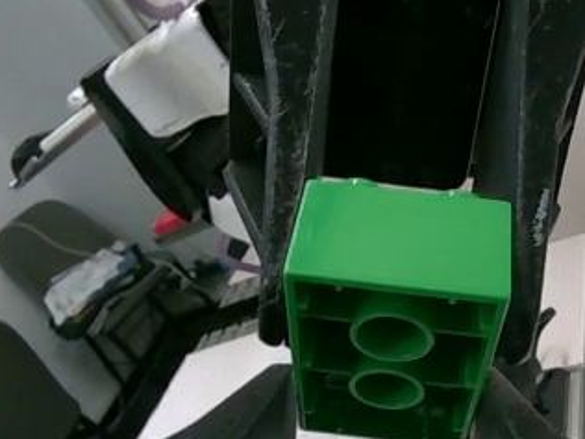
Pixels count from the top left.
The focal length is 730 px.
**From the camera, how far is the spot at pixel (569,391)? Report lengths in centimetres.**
The camera is 57.9 centimetres from the spot at pixel (569,391).

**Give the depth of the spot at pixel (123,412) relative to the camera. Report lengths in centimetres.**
The spot at pixel (123,412) sits about 289.4 centimetres away.

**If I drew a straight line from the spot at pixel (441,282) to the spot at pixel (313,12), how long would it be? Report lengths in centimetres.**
About 6.2 centimetres, straight-line.

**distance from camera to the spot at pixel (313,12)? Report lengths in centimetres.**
Its depth is about 14.2 centimetres.

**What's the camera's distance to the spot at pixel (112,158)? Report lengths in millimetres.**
Approximately 2784 millimetres.

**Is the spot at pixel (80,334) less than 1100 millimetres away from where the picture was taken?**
Nope.

